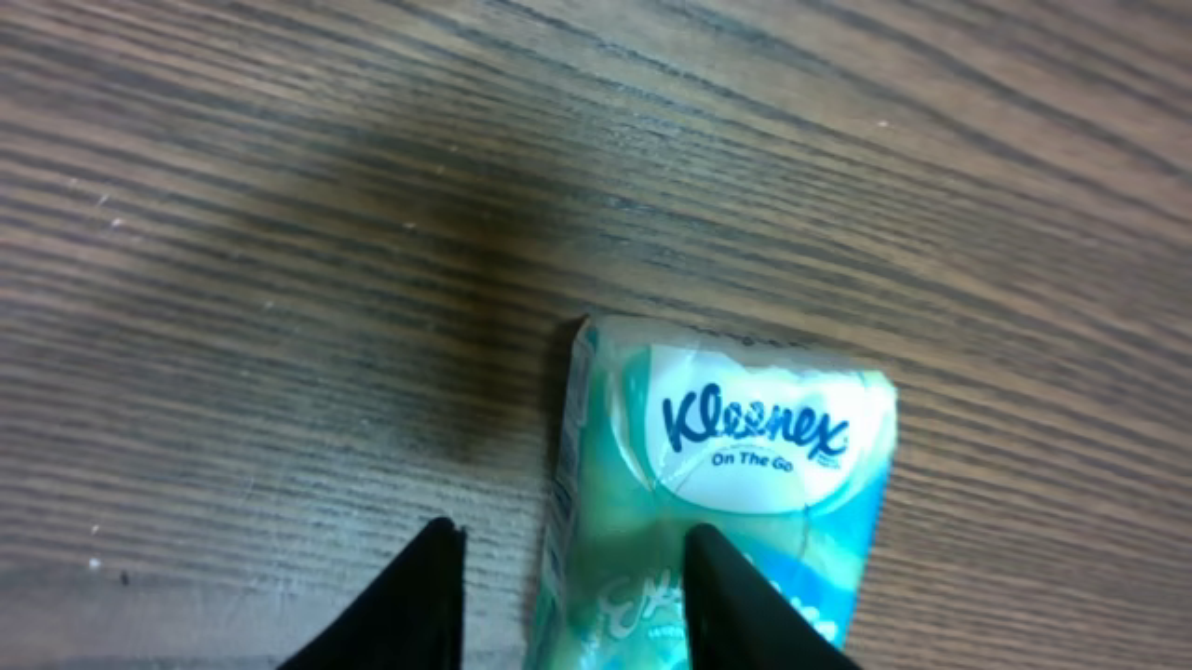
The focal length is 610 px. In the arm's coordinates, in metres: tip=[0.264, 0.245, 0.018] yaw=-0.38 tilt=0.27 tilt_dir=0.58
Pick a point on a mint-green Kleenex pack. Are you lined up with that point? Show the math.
Mint-green Kleenex pack: at (731, 434)
Going straight down, the gripper lands at: (588, 553)
Gap right in the picture ≈ 0.021 m
Gap up in the picture ≈ 0.020 m
Picture right, in the arm's axes = (cos(yaw), sin(yaw)) = (cos(-0.38), sin(-0.38)) = (0.929, -0.371)
Picture up, in the arm's axes = (-sin(yaw), cos(yaw)) = (0.371, 0.929)
Move = gap right · picture right + gap up · picture up = 0.021 · (0.929, -0.371) + 0.020 · (0.371, 0.929) = (0.027, 0.011) m
Target = tip + move = (0.264, 0.245) + (0.027, 0.011) = (0.291, 0.256) m
Distance to move = √(0.027² + 0.011²) = 0.029 m
Lined up (within 0.02 m)? 0.029 ≥ 0.02, so no
